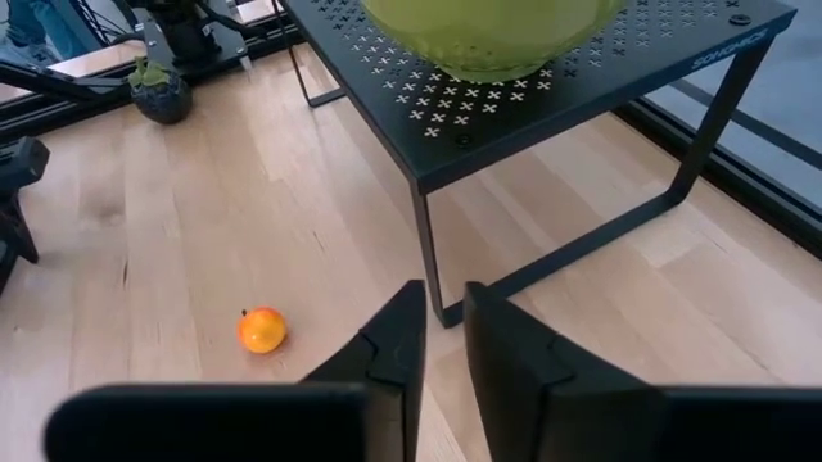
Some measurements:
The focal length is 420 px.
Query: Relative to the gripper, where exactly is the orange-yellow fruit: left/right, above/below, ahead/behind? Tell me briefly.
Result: 11.1 centimetres to the left, 11.0 centimetres down and 14.9 centimetres forward.
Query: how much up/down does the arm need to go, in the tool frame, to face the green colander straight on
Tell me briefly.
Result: 6.8 centimetres up relative to the gripper axis.
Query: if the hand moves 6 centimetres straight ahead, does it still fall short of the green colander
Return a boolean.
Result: True
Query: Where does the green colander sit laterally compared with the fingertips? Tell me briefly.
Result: Roughly 2.0 centimetres to the right for the green colander.
